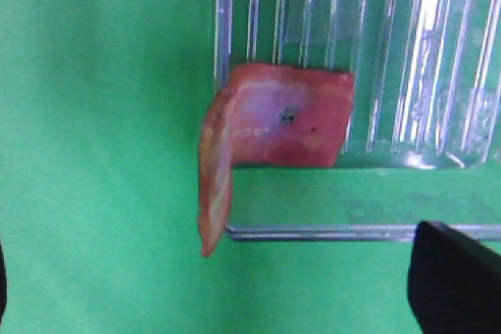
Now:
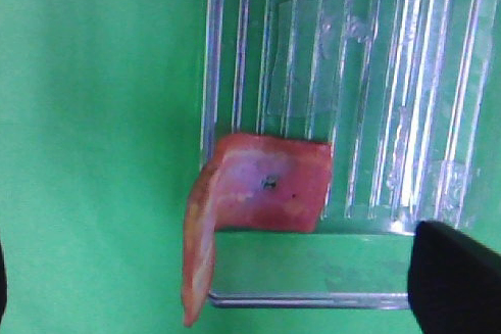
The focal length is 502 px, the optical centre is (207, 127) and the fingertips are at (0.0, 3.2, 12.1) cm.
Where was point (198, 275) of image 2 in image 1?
[215, 205]
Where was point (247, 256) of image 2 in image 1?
[264, 192]
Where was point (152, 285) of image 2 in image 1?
[168, 222]
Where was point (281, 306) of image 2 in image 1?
[300, 240]
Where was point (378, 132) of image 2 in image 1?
[404, 59]
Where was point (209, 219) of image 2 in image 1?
[225, 148]
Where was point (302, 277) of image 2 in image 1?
[322, 211]
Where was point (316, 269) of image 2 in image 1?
[337, 203]
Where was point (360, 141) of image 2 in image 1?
[384, 69]
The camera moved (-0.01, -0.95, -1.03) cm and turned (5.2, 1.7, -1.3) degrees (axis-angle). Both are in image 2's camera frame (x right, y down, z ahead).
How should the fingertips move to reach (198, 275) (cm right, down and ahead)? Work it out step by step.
Same point in image 1: (215, 205)
Lens distortion: small
Corrected for the turn = (215, 205) rotated by (-5.2, -1.7, 1.3) degrees = (198, 252)
Shift in y = 252 - 275 = -23 px
Pixels from centre = 252 - 127 = 125 px
Depth = (focal length * move down - pixels from centre * move ahead) / shift = (502 * (-0.95) - 125 * (-1.03)) / (-23) = (-476.9 - (-128.75)) / (-23) = -348.15 / (-23) = 15.1 cm
Right of the camera = (x - centre x) * depth / focal length = (198 - 207) * 15.1 / 502 = -0.3 cm
Down from the camera = (y - centre y) * depth / focal length = (275 - 127) * 15.1 / 502 = 4.5 cm
From the fingertips = (right, down, depth) - fingertips = (-0.3, 4.5, 15.1) - (0.0, 3.2, 12.1) = (-0.3, 1.3, 3.0) cm
Is that point where the fingertips would close? no
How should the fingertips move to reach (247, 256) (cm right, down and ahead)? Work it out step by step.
Same point in image 1: (264, 192)
Lens distortion: small
Corrected for the turn = (264, 192) rotated by (-5.2, -1.7, 1.3) degrees = (248, 240)
Shift in y = 240 - 256 = -16 px
Pixels from centre = 240 - 127 = 113 px
Depth = (focal length * move down - pixels from centre * move ahead) / shift = (502 * (-0.95) - 113 * (-1.03)) / (-16) = (-476.9 - (-116.39)) / (-16) = -360.51 / (-16) = 22.5 cm
Right of the camera = (x - centre x) * depth / focal length = (247 - 207) * 22.5 / 502 = 1.8 cm
Down from the camera = (y - centre y) * depth / focal length = (256 - 127) * 22.5 / 502 = 5.8 cm
From the fingertips = (right, down, depth) - fingertips = (1.8, 5.8, 22.5) - (0.0, 3.2, 12.1) = (1.8, 2.6, 10.4) cm
Is that point where the fingertips would close? no
